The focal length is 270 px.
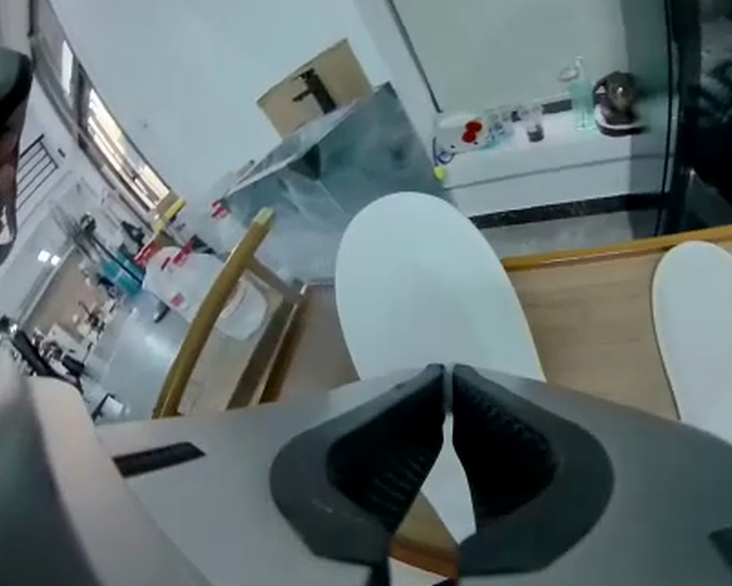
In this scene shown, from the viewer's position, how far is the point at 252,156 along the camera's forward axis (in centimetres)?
150.8

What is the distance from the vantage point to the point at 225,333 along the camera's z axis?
1569 mm

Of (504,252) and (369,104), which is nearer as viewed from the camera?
(369,104)

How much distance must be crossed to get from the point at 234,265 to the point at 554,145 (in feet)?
3.42

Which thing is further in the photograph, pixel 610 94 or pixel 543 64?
pixel 543 64

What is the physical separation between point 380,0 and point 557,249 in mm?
1256

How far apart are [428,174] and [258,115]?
937 mm

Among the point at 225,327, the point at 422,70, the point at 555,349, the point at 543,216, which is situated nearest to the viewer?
the point at 555,349

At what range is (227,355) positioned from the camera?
61.22 inches

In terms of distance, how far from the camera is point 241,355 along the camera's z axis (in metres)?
1.48

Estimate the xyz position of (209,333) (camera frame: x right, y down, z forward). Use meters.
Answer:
(-0.213, 0.059, 0.378)

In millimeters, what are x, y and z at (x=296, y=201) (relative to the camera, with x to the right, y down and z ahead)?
(-193, -236, 726)

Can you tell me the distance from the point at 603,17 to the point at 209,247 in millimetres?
3111

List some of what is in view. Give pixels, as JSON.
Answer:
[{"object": "held slipper", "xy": [417, 285]}]

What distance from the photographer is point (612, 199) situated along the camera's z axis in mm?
774

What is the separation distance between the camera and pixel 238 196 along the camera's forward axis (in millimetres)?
840

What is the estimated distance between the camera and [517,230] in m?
1.12

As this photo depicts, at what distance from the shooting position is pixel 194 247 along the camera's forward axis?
2526 mm
